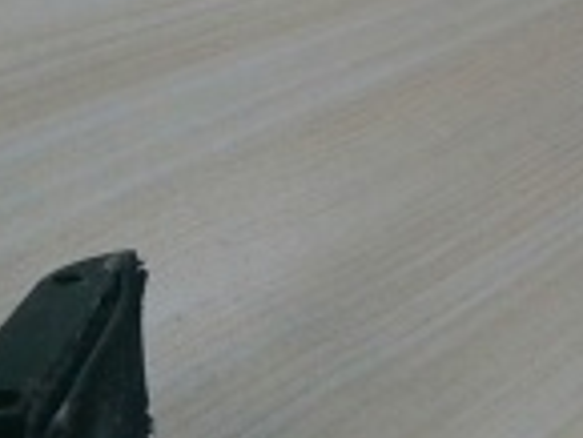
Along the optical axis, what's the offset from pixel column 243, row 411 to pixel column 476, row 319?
2.3cm
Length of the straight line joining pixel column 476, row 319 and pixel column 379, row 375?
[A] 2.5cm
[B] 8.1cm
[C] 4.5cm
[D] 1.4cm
A
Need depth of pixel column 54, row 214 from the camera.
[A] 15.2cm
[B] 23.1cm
A
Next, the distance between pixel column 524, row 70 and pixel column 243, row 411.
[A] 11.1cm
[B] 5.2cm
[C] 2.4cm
A
